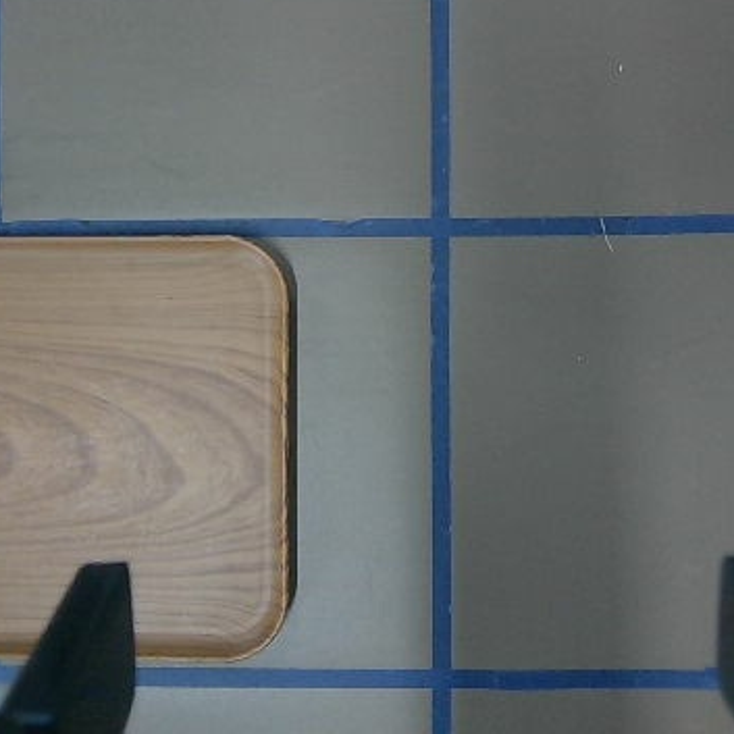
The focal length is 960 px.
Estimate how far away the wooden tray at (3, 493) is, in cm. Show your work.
Actual size ~ 22.2 cm
Endpoints: (3, 240), (3, 651)
Size in pixels = 651 - 240 = 411 px
Distance = focal length * actual size / size in pixels = 960 * 22.2 / 411 = 51.9 cm
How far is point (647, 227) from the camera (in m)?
0.513
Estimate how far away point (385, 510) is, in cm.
51.5
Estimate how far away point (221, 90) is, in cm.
52.2
